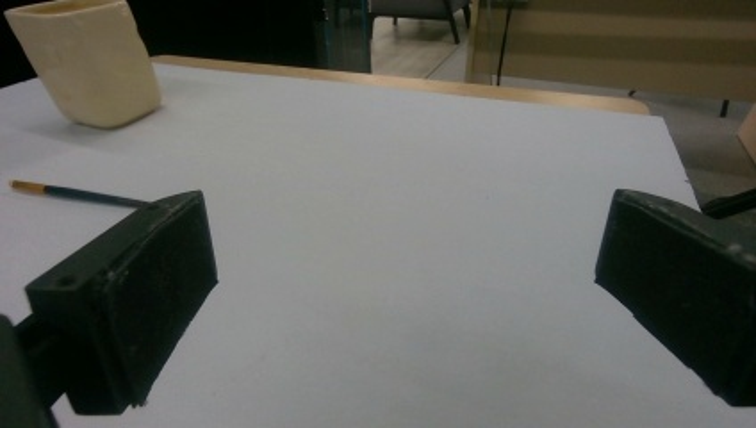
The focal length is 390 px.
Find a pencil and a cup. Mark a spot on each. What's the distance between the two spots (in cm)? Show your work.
Pencil: pixel (34, 188), depth ~ 31.6 cm
Cup: pixel (77, 34), depth ~ 35.2 cm
Difference across the image ~ 14.3 cm
Depth difference = 35.2 - 31.6 = 3.6 cm
Distance = sqrt(difference across the image**2 + depth difference**2) = sqrt(14.3**2 + 3.6**2) = 14.7 cm
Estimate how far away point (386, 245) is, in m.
0.249
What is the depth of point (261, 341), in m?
0.196
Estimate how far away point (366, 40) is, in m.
2.150
